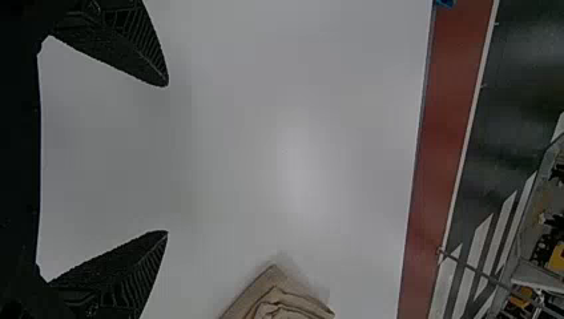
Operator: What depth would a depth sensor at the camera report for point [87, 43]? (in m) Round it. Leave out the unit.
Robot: 0.14
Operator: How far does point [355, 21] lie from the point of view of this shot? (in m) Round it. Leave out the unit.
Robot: 0.34
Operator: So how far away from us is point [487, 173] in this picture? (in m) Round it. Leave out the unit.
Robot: 3.45
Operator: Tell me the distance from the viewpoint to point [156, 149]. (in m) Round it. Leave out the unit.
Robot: 0.25
